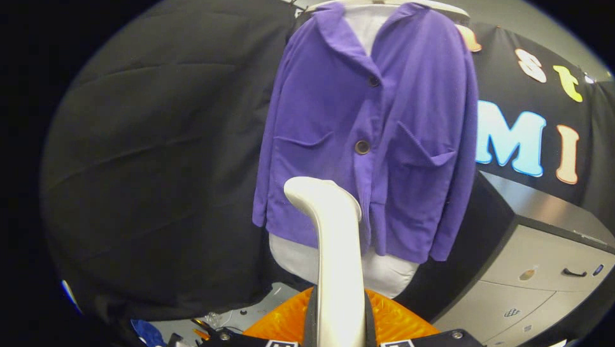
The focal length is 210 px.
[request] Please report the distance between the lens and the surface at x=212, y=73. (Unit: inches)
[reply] 27 inches
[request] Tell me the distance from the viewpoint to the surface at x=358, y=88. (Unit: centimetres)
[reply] 29 centimetres
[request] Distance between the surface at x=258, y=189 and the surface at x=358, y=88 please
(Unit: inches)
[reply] 12 inches
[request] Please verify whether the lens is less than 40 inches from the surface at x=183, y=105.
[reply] yes
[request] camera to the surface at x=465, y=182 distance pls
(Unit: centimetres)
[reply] 27 centimetres
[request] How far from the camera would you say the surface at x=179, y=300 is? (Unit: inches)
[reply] 27 inches
